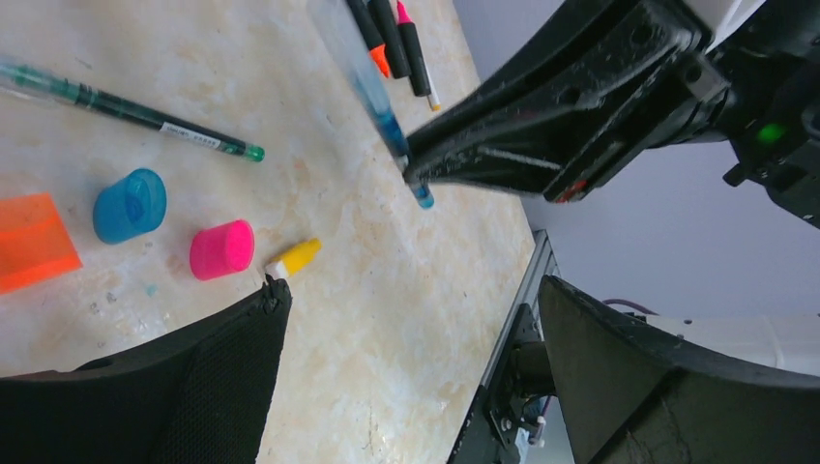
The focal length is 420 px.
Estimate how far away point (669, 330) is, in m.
0.41
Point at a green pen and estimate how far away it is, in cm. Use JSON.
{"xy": [32, 82], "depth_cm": 16.4}
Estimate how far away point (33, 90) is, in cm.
16.5
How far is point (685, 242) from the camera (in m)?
0.67
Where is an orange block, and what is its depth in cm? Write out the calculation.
Pixel: (38, 253)
Edges: (14, 198), (41, 280)
Size in the image = sqrt((41 - 14)^2 + (280 - 198)^2) = 86 px
Real size ≈ 3.0 cm
Distance from the camera = focal length * real size / size in the image = 420 * 3.0 / 86 = 14.7 cm
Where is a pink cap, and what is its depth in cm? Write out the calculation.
Pixel: (223, 244)
Edges: (189, 258), (254, 242)
Size in the image = sqrt((254 - 189)^2 + (258 - 242)^2) = 67 px
Real size ≈ 3.4 cm
Distance from the camera = focal length * real size / size in the image = 420 * 3.4 / 67 = 21.3 cm
